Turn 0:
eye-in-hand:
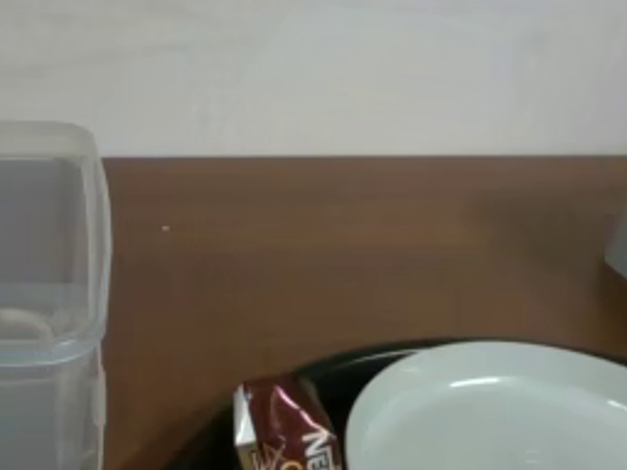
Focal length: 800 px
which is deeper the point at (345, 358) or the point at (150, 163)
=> point at (150, 163)
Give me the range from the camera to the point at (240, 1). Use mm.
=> 594
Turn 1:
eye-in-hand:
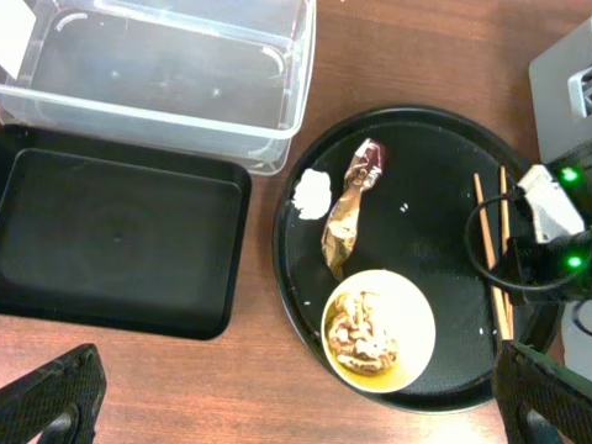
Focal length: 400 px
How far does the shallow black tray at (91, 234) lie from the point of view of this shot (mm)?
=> 430
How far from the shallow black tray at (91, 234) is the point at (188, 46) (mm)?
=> 259
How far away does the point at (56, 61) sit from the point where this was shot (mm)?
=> 472
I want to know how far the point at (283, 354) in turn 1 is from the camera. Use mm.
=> 431
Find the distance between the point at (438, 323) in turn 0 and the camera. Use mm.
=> 474
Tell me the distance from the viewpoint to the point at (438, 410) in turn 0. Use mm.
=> 390
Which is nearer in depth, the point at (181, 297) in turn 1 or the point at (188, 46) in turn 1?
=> point at (181, 297) in turn 1
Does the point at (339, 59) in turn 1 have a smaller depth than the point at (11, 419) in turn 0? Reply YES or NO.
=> NO
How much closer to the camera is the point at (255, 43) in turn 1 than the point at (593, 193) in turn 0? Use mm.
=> 162
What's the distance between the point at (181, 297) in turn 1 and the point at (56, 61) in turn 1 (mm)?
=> 318
